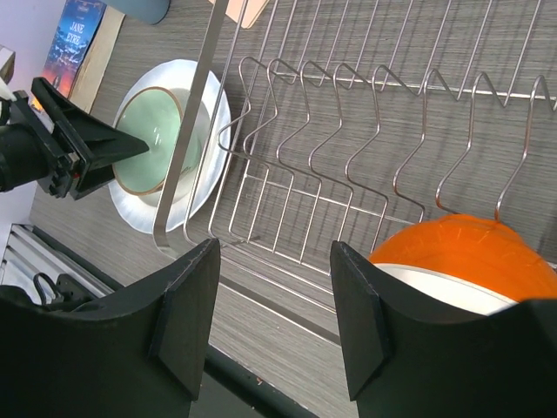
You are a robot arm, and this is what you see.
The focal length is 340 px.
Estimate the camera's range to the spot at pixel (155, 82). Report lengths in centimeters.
The camera is separated from the spot at pixel (155, 82) by 42.2 cm.
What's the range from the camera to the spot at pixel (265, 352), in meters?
The spot at pixel (265, 352) is at a depth of 0.347 m.
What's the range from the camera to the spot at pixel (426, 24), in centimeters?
From the lens, the spot at pixel (426, 24) is about 30.0 cm away.
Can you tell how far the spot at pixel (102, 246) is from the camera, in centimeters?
The spot at pixel (102, 246) appears at a camera distance of 50.4 cm.
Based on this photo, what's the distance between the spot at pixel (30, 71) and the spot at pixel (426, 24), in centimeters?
The straight-line distance between the spot at pixel (30, 71) and the spot at pixel (426, 24) is 64.3 cm.
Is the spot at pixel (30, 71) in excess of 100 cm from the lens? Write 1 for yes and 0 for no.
0
